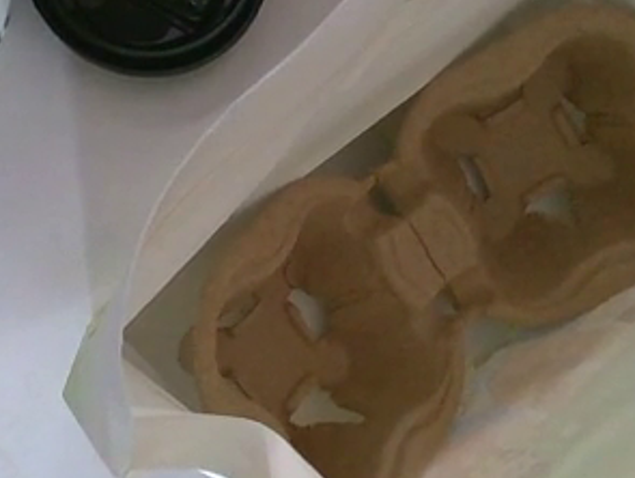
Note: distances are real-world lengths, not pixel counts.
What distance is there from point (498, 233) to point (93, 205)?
0.508 ft

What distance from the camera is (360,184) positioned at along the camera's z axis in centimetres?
29.6

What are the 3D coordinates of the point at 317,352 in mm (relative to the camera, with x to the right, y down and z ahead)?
(0, 41, 313)

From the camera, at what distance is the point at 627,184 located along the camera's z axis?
33.0 centimetres

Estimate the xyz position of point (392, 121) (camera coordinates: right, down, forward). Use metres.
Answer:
(0.028, -0.044, 0.323)

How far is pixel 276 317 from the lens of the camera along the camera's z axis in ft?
1.007

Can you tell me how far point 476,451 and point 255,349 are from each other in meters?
0.087

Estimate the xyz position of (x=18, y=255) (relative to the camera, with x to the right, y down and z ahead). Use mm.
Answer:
(-111, 6, 307)

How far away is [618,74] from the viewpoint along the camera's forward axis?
31.3 cm

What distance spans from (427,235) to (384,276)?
21 millimetres

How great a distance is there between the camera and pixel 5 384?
0.306 meters

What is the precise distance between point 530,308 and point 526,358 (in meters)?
0.021

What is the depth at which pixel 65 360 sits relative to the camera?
0.312 meters

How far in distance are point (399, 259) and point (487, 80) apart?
7.0 centimetres

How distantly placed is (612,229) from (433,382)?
0.090 metres

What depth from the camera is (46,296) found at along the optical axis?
310 mm

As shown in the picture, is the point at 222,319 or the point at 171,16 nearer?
the point at 222,319

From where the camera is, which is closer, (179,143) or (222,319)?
(222,319)

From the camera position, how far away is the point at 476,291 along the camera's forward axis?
1.017 ft

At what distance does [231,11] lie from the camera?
30.5 cm
